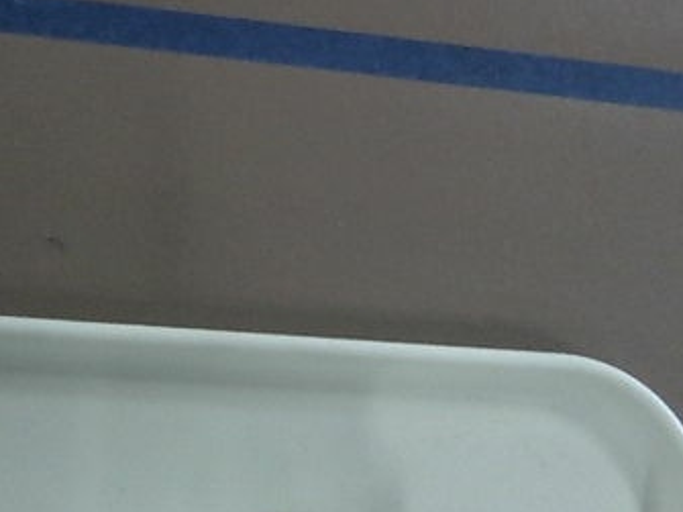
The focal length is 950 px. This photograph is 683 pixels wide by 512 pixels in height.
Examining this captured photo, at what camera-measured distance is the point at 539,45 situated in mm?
221

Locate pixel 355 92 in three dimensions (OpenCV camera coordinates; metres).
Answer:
(0.003, -0.037, 0.212)

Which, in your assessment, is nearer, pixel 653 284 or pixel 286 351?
pixel 286 351

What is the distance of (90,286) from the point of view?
19.6cm

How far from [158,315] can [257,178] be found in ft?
0.119

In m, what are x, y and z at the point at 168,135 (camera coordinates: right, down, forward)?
(-0.037, -0.026, 0.204)

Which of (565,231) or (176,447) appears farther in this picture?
(565,231)

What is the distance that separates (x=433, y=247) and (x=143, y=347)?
0.066m

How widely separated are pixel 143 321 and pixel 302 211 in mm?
41

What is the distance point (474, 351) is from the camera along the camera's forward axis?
0.200 meters

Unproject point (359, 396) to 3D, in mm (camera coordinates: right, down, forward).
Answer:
(4, 30, 199)

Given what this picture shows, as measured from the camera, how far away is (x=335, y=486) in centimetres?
19.6

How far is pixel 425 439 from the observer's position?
0.658 ft

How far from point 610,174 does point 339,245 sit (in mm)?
66

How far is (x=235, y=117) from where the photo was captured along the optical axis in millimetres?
207

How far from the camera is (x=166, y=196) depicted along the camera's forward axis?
20.2cm

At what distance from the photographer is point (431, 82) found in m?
0.215

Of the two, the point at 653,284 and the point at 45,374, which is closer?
the point at 45,374

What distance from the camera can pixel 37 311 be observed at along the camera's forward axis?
19.4 cm

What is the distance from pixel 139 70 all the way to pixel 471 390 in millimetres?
99
